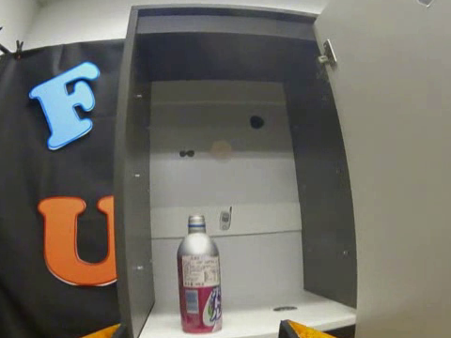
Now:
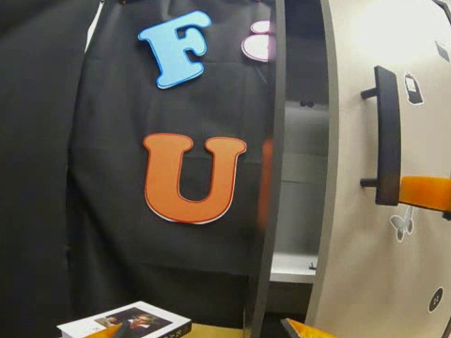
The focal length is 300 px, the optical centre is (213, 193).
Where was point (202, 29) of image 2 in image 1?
[91, 82]
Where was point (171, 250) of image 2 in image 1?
[78, 313]
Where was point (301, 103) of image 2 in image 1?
[180, 153]
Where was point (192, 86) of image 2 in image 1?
[81, 145]
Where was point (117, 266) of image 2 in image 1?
[34, 331]
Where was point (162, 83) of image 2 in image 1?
[52, 143]
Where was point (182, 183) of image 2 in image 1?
[79, 246]
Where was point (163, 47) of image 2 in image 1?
[53, 104]
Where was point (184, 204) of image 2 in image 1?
[84, 267]
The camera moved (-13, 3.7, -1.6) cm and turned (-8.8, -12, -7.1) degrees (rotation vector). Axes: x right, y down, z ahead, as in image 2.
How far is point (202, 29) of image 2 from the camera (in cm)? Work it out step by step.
In image 1: (91, 82)
Lens distortion: too large to triangulate
Depth by eye ≈ 90.2 cm
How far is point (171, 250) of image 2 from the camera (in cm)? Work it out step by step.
In image 1: (78, 313)
Lens distortion: too large to triangulate
Depth by eye ≈ 86.0 cm
